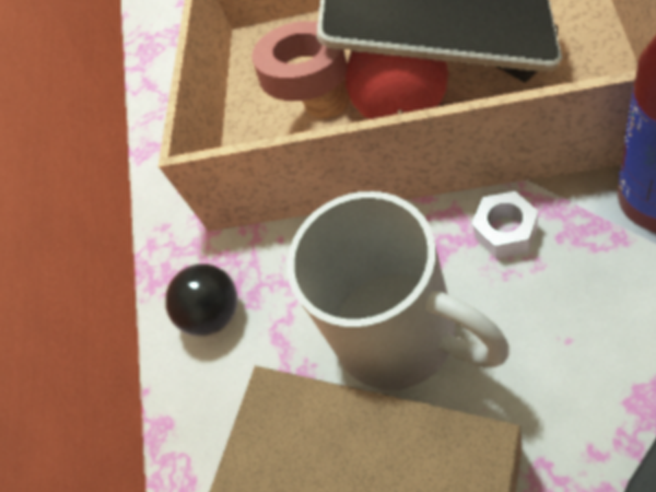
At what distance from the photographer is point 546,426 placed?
0.343 metres

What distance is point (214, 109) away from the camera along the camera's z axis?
0.483 meters

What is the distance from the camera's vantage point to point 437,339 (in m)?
0.346

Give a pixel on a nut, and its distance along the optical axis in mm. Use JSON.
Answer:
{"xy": [500, 210], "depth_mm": 398}

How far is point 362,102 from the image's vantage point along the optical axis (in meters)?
0.421

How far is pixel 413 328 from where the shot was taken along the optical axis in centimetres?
31.6

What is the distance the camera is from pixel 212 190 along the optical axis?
16.35 inches

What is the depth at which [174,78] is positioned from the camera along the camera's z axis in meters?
0.429

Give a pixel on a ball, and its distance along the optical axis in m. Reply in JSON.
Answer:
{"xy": [201, 299], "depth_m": 0.384}
